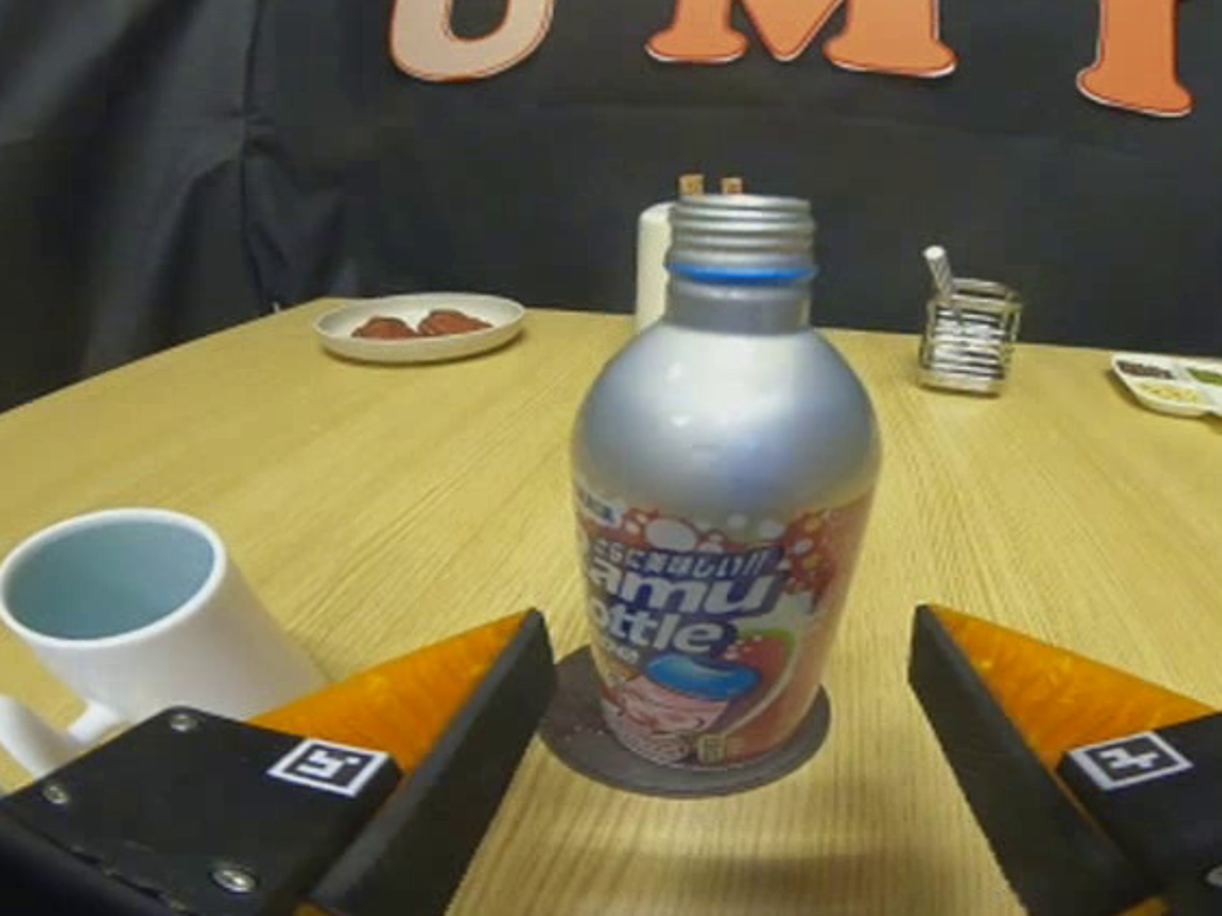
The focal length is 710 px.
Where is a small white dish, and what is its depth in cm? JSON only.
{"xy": [1197, 385], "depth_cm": 55.0}
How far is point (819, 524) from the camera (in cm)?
14.7
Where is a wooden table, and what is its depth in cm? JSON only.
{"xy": [1214, 569], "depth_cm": 29.6}
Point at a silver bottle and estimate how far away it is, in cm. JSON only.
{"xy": [721, 493], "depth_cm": 13.9}
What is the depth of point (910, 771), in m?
0.195
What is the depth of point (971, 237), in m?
0.783
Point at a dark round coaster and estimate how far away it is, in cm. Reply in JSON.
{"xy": [597, 743], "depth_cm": 19.7}
